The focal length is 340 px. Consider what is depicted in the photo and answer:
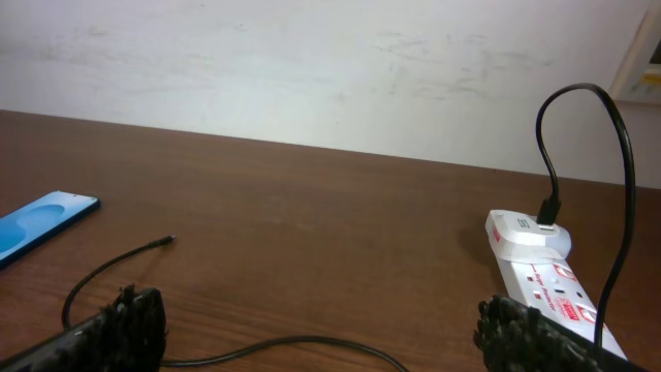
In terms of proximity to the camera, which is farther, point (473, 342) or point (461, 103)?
point (461, 103)

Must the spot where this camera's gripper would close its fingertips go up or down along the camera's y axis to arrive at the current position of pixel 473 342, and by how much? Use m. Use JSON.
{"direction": "down", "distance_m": 0.100}

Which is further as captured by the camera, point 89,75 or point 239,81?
point 89,75

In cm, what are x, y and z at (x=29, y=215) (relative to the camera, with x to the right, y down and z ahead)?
(-35.0, 3.6, 39.0)

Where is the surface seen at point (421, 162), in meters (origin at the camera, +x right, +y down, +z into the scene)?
(0.170, -0.040, 0.605)

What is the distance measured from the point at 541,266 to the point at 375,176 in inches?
10.78

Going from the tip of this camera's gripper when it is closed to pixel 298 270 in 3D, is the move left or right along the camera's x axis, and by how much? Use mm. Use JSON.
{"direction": "left", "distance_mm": 29}

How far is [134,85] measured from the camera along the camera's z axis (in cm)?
64.4

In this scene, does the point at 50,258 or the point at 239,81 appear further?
the point at 239,81

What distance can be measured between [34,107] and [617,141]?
1.114 metres

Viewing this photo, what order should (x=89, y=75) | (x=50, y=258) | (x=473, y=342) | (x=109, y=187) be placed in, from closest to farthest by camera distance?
1. (x=473, y=342)
2. (x=50, y=258)
3. (x=109, y=187)
4. (x=89, y=75)

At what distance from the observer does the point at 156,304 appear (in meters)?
0.091

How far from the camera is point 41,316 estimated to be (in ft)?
0.922

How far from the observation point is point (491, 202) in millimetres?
495

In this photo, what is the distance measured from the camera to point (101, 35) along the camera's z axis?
608 millimetres

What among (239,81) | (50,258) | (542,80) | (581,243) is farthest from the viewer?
(239,81)

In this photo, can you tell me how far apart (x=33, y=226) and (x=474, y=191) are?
1.900 feet

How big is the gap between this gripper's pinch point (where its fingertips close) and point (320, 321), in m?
0.217

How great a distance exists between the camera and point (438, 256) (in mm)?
379

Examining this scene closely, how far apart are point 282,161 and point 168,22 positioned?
31.2 cm

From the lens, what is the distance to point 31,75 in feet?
2.216

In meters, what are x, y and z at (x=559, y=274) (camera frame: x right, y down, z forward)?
(0.223, 0.086, 0.320)

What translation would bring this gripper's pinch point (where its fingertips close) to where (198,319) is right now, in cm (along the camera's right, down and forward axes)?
(-11.1, 8.2, 19.3)

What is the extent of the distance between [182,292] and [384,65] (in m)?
0.441

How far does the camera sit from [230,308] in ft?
0.987

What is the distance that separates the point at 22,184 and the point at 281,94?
0.404 metres

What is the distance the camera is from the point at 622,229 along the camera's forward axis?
1.469ft
